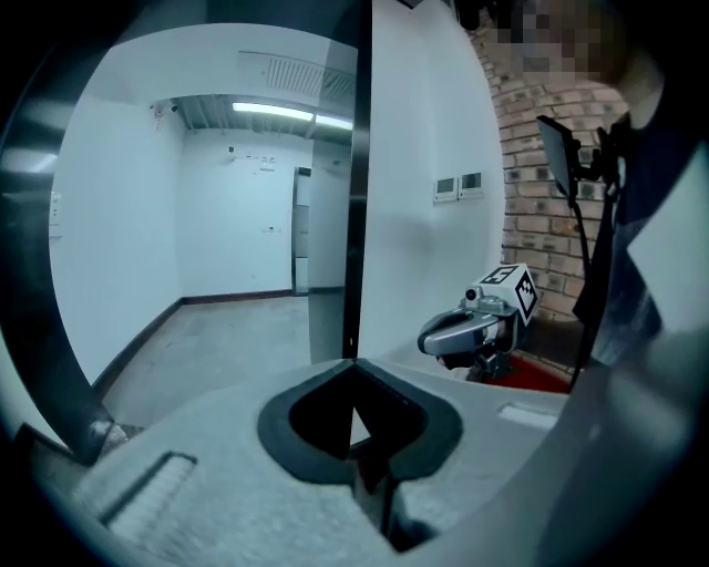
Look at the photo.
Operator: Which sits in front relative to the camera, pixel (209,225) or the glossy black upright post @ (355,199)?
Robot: That's the glossy black upright post @ (355,199).
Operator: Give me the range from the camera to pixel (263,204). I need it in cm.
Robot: The camera is 278.2 centimeters from pixel (263,204).
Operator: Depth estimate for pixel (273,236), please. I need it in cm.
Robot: It's about 297.7 centimeters away.
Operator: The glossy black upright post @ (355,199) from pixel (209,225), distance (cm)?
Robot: Roughly 338.6 centimeters in a straight line.
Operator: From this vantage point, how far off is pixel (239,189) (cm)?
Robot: Somewhere near 252.0 centimeters.
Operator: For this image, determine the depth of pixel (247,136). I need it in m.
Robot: Looks like 2.344 meters.
